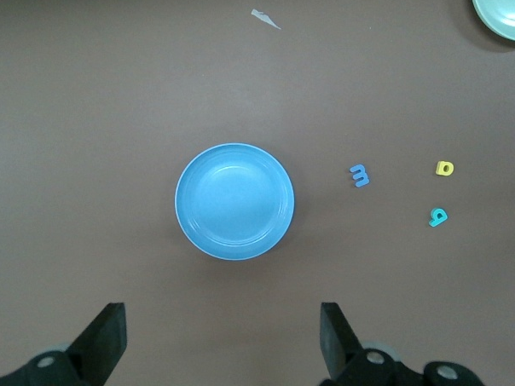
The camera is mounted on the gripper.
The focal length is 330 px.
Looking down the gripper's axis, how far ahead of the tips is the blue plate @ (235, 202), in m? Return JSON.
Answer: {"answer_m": 0.404}
